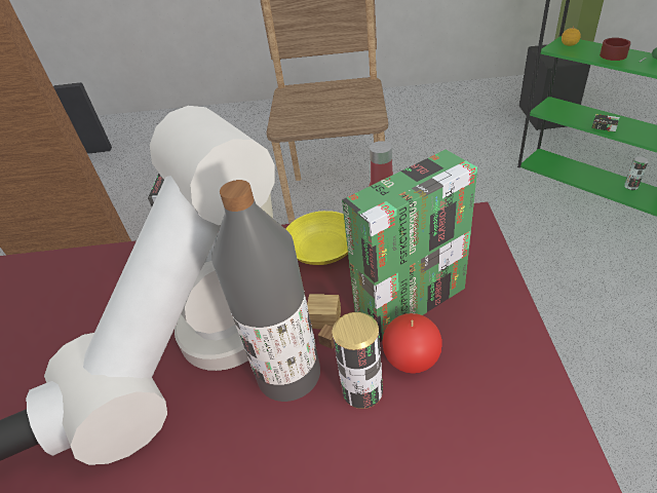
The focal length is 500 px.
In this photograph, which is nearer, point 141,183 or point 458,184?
point 458,184

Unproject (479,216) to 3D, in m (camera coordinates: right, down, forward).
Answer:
(0.272, -0.054, 0.882)

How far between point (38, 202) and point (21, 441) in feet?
5.05

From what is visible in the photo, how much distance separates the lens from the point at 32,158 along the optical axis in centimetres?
173.7

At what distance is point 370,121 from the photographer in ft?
5.79

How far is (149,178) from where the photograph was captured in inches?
98.99

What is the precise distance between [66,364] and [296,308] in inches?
10.82

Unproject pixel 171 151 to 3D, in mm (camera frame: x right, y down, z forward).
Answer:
(-173, -105, 555)

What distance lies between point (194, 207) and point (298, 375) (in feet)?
0.80

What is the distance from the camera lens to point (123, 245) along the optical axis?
3.059 ft

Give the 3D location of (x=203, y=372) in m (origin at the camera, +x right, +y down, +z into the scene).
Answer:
(-0.175, 0.177, 0.703)

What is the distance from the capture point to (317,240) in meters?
0.88

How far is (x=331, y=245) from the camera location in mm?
862

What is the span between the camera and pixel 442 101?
278.2 centimetres

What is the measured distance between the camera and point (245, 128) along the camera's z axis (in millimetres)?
2788

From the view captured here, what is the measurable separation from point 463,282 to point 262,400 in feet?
1.11

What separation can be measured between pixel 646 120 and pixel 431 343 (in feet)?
7.92

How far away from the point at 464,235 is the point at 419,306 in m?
0.12

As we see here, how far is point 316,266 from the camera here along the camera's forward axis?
0.83 m
